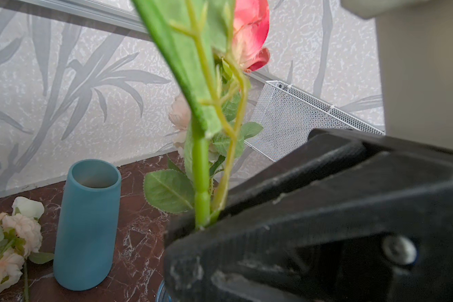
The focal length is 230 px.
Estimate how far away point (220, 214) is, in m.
0.076
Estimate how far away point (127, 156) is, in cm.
78.5
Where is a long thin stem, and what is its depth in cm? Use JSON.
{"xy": [26, 296], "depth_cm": 37.5}
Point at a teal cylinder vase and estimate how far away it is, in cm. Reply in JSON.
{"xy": [83, 189], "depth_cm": 31.0}
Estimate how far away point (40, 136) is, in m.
0.539
